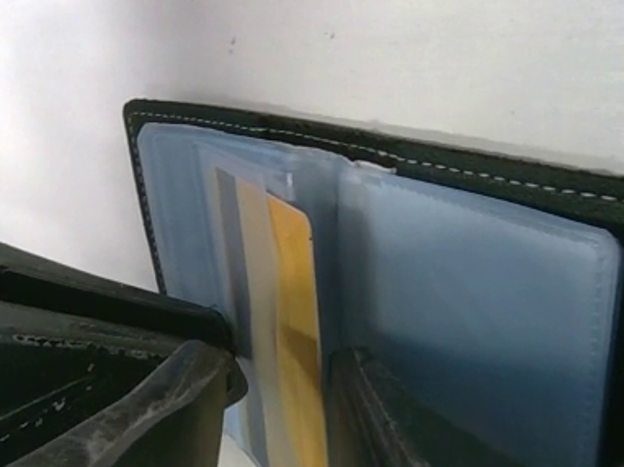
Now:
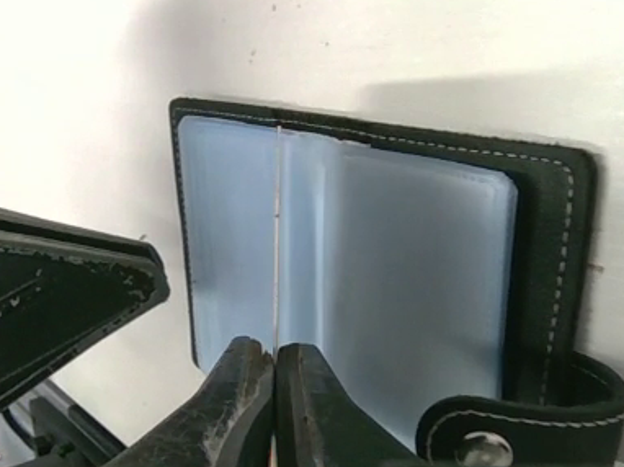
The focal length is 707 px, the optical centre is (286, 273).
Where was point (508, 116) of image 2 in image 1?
[603, 145]
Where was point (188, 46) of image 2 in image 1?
[145, 30]
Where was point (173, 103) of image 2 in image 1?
[130, 106]
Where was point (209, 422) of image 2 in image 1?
on the gripper
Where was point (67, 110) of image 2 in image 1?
[10, 99]
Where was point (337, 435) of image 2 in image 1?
on the gripper
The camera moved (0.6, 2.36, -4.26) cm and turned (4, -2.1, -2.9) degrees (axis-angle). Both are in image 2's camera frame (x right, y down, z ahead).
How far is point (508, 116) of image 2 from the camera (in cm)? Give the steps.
In image 1: (603, 145)
Lens distortion: small
Corrected for the turn = (603, 145) rotated by (-4, 2.1, 2.9) degrees = (636, 211)
Parallax in x = 636 − 508 = 128 px
Pixels from centre = 636 − 286 = 350 px
Depth = (focal length × move right − pixels from centre × move ahead) ÷ parallax = (707 × 0.6 − 350 × (-4.26)) ÷ 128 = (424.2 − (-1491)) ÷ 128 = 1915.2 ÷ 128 = 15.0 cm
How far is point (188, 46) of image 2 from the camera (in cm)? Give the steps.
In image 1: (145, 30)
Lens distortion: small
Corrected for the turn = (145, 30) rotated by (-4, 2.1, 2.9) degrees = (185, 79)
Parallax in y = 79 − 46 = 33 px
Pixels from centre = 79 − 273 = -194 px
Depth = (focal length × move down − pixels from centre × move ahead) ÷ parallax = (707 × 2.36 − (-194) × (-4.26)) ÷ 33 = (1668.52 − 826.44) ÷ 33 = 842.08 ÷ 33 = 25.5 cm
